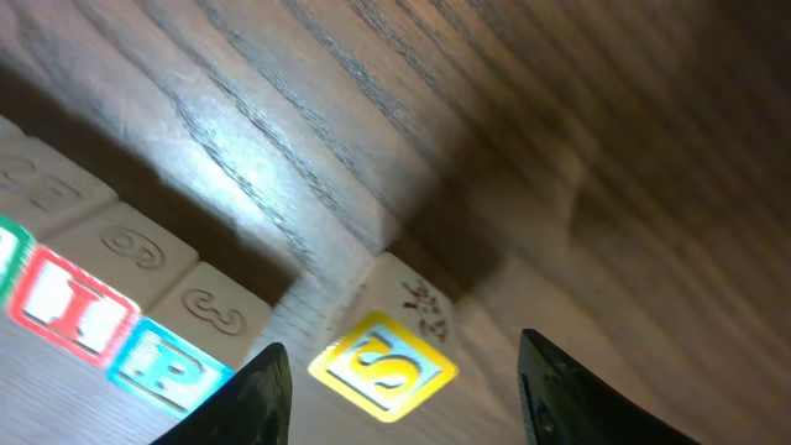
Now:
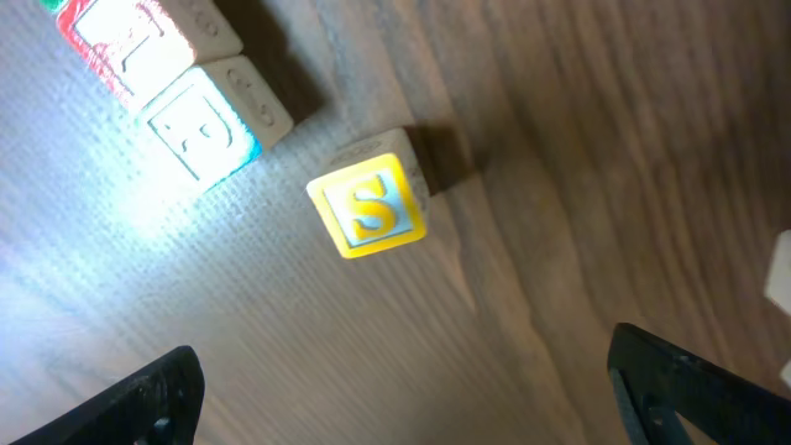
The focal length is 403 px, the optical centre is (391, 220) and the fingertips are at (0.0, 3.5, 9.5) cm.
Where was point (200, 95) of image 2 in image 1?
[157, 339]
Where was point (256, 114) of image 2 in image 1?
[222, 327]
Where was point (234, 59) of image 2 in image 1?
[188, 277]
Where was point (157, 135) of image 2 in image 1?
[132, 381]
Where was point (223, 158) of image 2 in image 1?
[198, 387]
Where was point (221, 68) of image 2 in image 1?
[174, 299]
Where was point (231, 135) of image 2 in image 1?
[200, 364]
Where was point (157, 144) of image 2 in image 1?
[135, 389]
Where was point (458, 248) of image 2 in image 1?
[483, 379]
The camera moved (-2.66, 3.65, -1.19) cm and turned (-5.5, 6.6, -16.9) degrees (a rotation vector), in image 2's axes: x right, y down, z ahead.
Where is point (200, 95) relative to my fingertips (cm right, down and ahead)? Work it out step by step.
In image 1: (157, 339)
Lens distortion: small
Corrected for the turn = (157, 339) rotated by (5.5, -6.6, 16.9) degrees = (74, 222)
Parallax in y = 222 − 95 = 127 px
Pixels from centre = 222 − 220 = 2 px
Depth = (focal length × move down − pixels from centre × move ahead) / parallax = (403 × 3.65 − 2 × (-1.19)) / 127 = (1470.95 − (-2.38)) / 127 = 1473.33 / 127 = 11.6 cm
Right of the camera = (x − centre x) × depth / focal length = (200 − 391) × 11.6 / 403 = -5.5 cm
Down from the camera = (y − centre y) × depth / focal length = (95 − 220) × 11.6 / 403 = -3.6 cm
Offset = (right, down, depth) − fingertips = (-5.5, -3.6, 11.6) − (0.0, 3.5, 9.5) = (-5.5, -7.1, 2.1) cm
If I closed now, would that point be between the fingertips? no
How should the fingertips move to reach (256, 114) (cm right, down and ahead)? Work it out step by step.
In image 1: (222, 327)
Lens distortion: small
Corrected for the turn = (222, 327) rotated by (5.5, -6.6, 16.9) degrees = (148, 230)
Parallax in y = 230 − 114 = 116 px
Pixels from centre = 230 − 220 = 10 px
Depth = (focal length × move down − pixels from centre × move ahead) / parallax = (403 × 3.65 − 10 × (-1.19)) / 116 = (1470.95 − (-11.9)) / 116 = 1482.85 / 116 = 12.8 cm
Right of the camera = (x − centre x) × depth / focal length = (256 − 391) × 12.8 / 403 = -4.3 cm
Down from the camera = (y − centre y) × depth / focal length = (114 − 220) × 12.8 / 403 = -3.4 cm
Offset = (right, down, depth) − fingertips = (-4.3, -3.4, 12.8) − (0.0, 3.5, 9.5) = (-4.3, -6.9, 3.3) cm
If I closed now, would that point be between the fingertips? no
